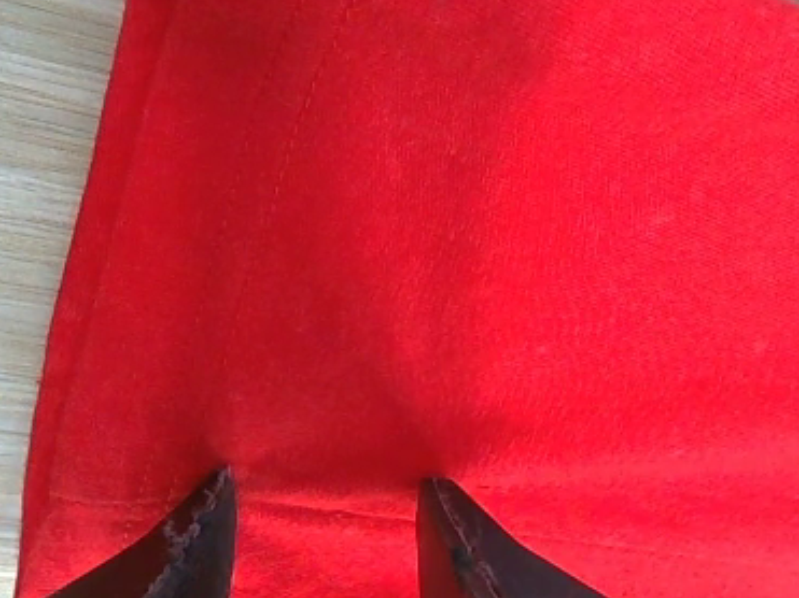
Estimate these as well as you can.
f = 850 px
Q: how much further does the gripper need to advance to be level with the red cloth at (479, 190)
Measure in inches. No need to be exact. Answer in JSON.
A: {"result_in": 1}
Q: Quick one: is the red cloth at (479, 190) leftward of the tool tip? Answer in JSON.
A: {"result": false}
